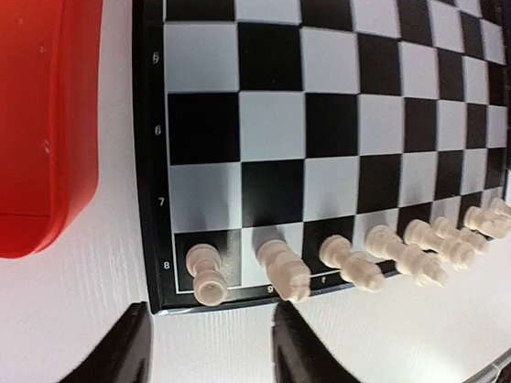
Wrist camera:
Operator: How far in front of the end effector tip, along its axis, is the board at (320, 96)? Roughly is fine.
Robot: 3 in.
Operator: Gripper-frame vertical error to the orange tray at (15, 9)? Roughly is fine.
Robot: Up by 4 in.
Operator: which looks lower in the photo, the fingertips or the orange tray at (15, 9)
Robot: The fingertips.
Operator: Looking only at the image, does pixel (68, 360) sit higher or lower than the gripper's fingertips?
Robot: Lower.
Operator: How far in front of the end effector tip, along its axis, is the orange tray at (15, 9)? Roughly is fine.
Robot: 3 in.
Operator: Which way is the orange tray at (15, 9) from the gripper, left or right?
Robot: Left.
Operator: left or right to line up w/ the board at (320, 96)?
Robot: Right.
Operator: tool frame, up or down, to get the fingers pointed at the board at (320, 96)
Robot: Up.
